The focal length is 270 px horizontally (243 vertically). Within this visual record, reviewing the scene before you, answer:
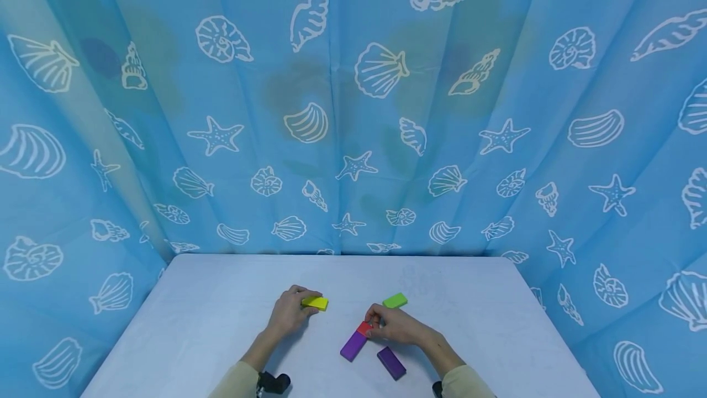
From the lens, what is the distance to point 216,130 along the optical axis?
0.55m

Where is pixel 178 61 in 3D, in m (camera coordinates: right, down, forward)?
(-0.284, -0.257, 0.460)

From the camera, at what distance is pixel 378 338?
23.75 inches

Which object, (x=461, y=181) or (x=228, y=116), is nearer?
(x=228, y=116)

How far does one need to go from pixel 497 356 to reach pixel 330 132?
0.64 meters

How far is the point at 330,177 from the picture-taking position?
0.64 meters

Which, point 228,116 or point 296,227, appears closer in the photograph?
point 228,116

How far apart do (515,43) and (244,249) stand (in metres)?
0.83

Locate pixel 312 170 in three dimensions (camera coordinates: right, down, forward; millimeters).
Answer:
(-82, -76, 638)

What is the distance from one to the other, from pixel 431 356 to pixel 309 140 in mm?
516

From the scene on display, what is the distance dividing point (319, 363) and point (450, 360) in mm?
265

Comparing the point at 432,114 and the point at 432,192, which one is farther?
the point at 432,192

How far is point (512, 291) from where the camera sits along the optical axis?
716 mm

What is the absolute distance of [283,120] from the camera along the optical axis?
0.55 metres

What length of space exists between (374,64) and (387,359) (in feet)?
2.11

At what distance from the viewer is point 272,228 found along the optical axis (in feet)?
2.45

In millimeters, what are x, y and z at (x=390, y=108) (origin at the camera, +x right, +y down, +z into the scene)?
(86, -202, 544)

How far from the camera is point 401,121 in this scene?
55.9 cm

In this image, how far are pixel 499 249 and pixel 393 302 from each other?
1.364ft

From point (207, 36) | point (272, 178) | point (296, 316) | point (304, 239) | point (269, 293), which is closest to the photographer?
point (207, 36)

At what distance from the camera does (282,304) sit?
0.60 metres

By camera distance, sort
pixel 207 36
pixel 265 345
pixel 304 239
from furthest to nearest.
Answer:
1. pixel 304 239
2. pixel 265 345
3. pixel 207 36

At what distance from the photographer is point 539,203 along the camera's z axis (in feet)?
2.36
